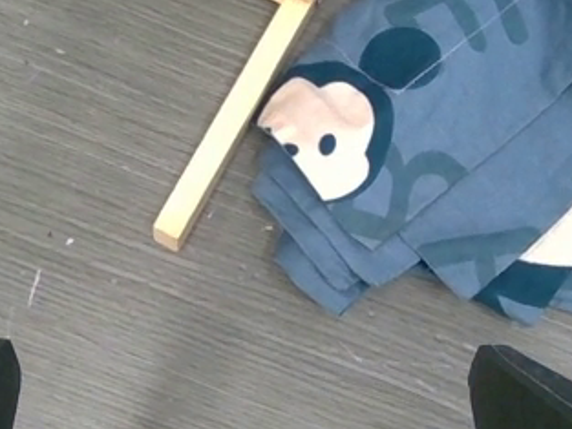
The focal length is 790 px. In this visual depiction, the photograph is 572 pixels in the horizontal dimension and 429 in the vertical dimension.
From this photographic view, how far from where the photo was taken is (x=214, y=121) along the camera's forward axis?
0.34m

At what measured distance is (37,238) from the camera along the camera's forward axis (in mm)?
340

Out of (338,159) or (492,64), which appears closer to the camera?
(338,159)

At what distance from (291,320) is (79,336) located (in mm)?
91

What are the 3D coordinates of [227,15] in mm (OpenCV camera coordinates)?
(-28, -95, 383)

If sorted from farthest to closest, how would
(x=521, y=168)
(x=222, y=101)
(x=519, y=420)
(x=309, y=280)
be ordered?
(x=222, y=101)
(x=521, y=168)
(x=309, y=280)
(x=519, y=420)

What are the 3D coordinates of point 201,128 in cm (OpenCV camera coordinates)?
(-3.9, -3.9, 36.5)

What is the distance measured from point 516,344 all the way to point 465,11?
0.15m

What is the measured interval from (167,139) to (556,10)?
0.590 feet

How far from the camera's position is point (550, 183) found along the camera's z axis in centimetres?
34.3

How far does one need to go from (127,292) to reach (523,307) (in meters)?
0.17

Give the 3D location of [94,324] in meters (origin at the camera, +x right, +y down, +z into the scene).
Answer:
(-0.082, 0.047, 0.332)

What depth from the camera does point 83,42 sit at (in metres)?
0.37

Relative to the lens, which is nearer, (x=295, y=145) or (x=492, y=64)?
(x=295, y=145)

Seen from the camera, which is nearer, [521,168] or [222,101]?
[521,168]

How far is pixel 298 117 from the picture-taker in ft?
1.10

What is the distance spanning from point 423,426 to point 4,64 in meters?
0.25

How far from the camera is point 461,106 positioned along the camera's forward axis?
344mm

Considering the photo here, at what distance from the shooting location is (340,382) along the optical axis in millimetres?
339

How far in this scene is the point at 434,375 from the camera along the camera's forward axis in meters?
0.34

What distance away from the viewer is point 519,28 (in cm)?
36.0

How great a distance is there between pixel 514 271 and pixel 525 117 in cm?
6.7

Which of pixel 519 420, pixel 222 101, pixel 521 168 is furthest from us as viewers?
pixel 222 101
